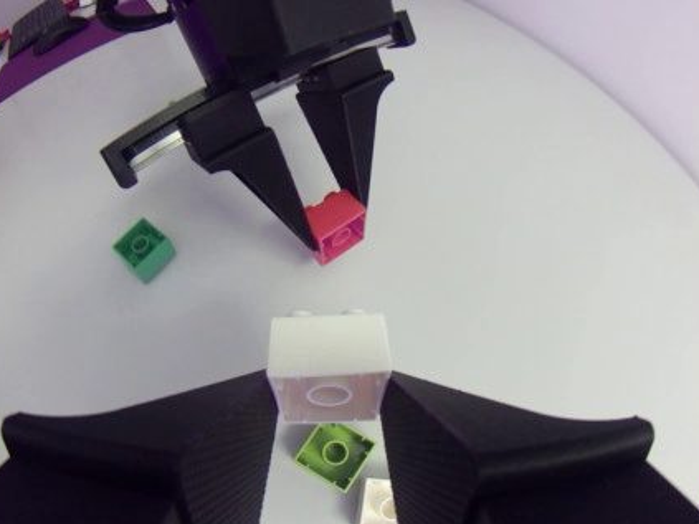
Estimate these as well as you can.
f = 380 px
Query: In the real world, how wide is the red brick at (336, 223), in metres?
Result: 0.032 m
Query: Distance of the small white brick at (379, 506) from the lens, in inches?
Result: 6.4 in
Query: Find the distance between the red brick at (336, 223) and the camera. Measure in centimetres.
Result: 19.5 cm
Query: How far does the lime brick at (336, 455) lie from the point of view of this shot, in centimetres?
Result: 17.9 cm
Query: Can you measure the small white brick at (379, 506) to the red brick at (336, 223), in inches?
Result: 5.8 in
